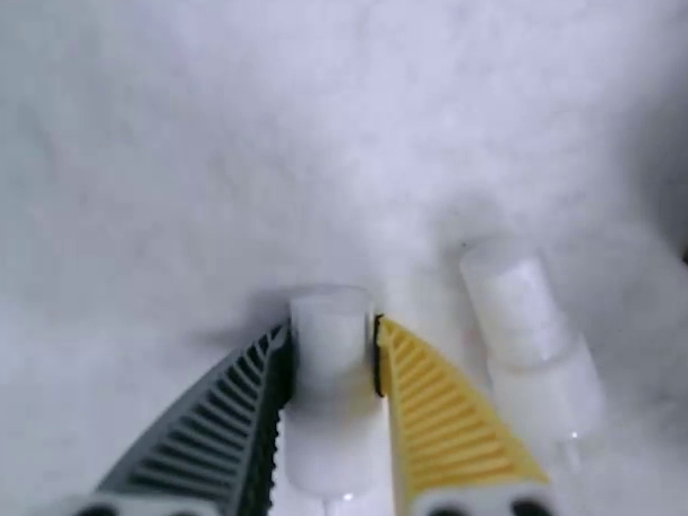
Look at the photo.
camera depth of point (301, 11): 11 cm.
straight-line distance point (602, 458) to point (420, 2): 13 cm.
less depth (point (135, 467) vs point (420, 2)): Point (135, 467).
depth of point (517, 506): 7 cm.
